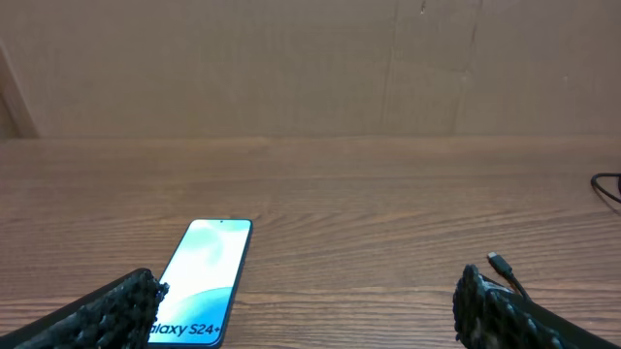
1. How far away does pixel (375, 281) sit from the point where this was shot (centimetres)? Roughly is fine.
31
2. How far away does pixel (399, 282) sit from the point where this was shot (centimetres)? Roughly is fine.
31
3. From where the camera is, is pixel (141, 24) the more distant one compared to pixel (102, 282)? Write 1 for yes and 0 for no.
1
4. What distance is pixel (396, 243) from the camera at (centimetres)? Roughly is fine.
36
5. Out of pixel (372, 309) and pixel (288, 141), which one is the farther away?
pixel (288, 141)
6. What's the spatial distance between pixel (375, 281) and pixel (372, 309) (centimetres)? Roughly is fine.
3
